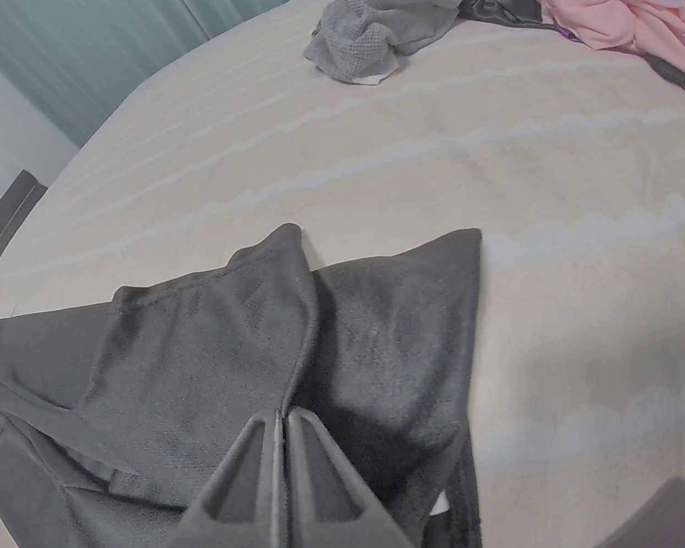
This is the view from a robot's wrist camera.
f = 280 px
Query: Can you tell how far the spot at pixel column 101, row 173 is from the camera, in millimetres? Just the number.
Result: 375
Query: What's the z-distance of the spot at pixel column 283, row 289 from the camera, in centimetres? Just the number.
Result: 12.3
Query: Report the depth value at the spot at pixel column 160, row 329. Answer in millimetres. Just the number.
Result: 129
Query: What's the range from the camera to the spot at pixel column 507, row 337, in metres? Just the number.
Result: 0.103
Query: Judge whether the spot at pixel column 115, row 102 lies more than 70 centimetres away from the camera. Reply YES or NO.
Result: YES
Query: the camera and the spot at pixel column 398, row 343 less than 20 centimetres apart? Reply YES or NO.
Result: YES
